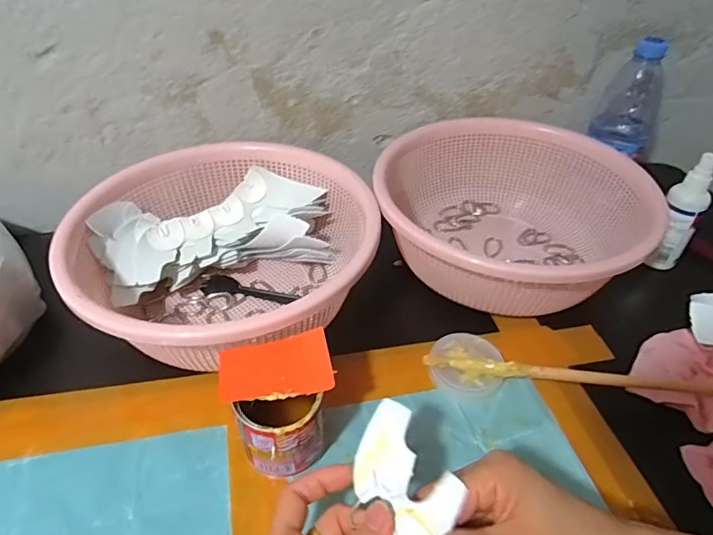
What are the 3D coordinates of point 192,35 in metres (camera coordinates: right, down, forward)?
(-0.167, -0.236, 0.490)

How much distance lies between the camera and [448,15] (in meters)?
0.534

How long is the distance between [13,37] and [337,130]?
33.5cm

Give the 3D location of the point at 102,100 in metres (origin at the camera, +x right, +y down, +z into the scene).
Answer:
(-0.272, -0.178, 0.515)

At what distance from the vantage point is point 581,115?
0.635 m

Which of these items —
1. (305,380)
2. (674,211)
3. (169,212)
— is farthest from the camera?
(169,212)

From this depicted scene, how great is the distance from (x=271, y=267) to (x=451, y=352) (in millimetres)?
217

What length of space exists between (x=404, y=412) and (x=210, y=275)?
0.990 ft

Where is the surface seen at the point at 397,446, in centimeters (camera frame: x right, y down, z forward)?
(2.6, 11.2, 30.0)

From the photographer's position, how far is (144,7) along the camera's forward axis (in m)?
0.466

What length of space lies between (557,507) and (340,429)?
0.573 feet

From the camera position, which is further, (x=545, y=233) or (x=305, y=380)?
(x=545, y=233)

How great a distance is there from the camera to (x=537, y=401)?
41.1 cm

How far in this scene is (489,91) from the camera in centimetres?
60.3

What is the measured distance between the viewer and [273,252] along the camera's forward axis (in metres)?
0.509

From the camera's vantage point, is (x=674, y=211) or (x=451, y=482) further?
(x=674, y=211)

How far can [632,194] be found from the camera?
19.90 inches

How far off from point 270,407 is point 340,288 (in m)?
0.114

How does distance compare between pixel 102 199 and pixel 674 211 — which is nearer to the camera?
pixel 102 199

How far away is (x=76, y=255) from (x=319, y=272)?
23.2 cm

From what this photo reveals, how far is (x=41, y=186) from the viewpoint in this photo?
55.5cm

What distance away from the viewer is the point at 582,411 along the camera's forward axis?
0.407 metres

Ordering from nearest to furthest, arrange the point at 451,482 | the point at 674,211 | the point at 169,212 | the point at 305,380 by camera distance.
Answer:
1. the point at 451,482
2. the point at 305,380
3. the point at 674,211
4. the point at 169,212
